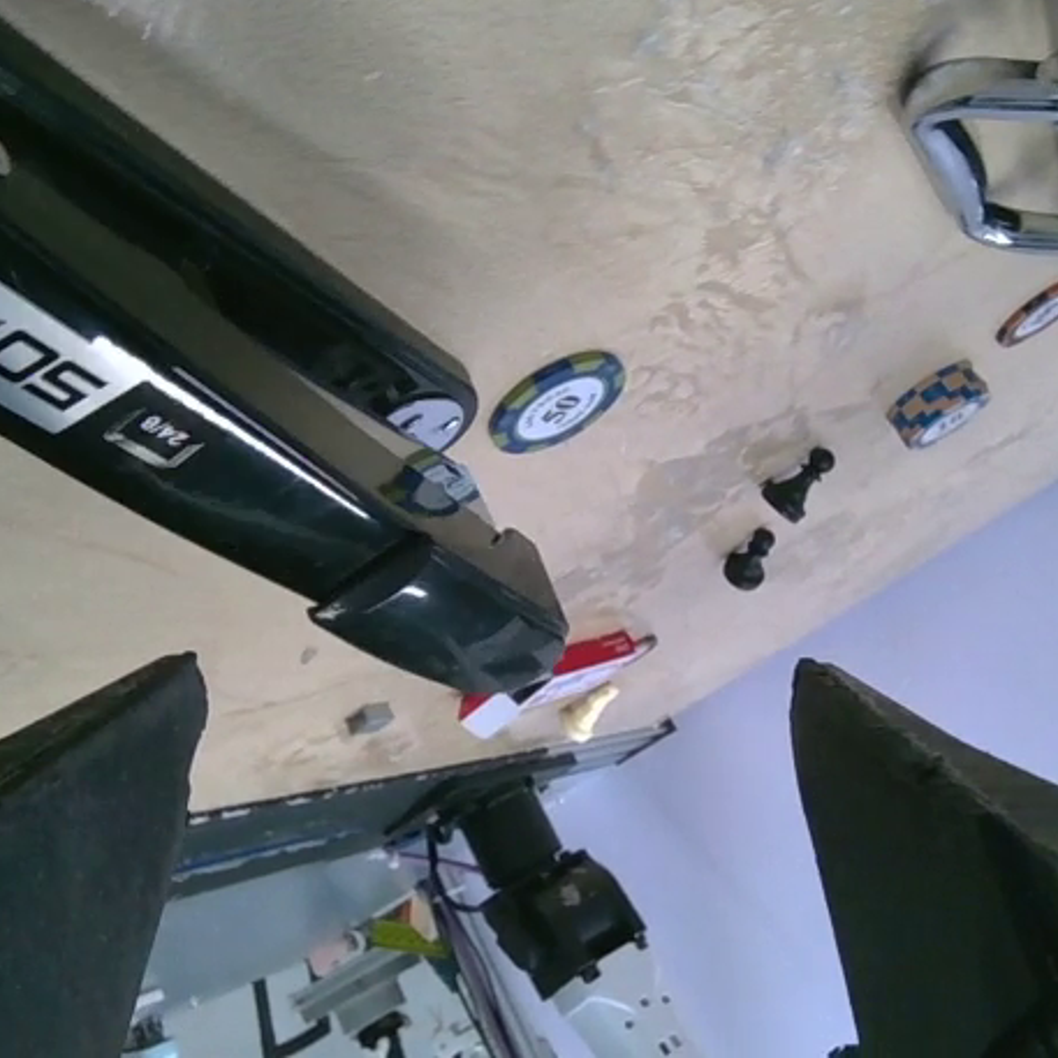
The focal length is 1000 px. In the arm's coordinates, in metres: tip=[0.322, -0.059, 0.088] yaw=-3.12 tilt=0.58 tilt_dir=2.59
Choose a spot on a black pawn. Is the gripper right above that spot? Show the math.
Black pawn: pixel (783, 491)
Where the gripper would land: (419, 528)
Gap right in the picture ≈ 0.166 m
Gap up in the picture ≈ -0.236 m, after correcting for the viewing angle (in raw pixels, the point is above the landing spot)
Picture right, in the arm's axes = (cos(yaw), sin(yaw)) = (cos(-3.12), sin(-3.12)) = (-1.000, -0.022)
Picture up, in the arm's axes = (-sin(yaw), cos(yaw)) = (0.022, -1.000)
Move = gap right × picture right + gap up × picture up = 0.166 × (-1.000, -0.022) + (-0.236) × (0.022, -1.000) = (-0.171, 0.232) m
New position = tip + move = (0.322, -0.059) + (-0.171, 0.232) = (0.151, 0.173) m
Distance to move = √((-0.171)² + 0.232²) = 0.288 m
Lined up (within 0.02 m)? 0.288 ≥ 0.02, so no
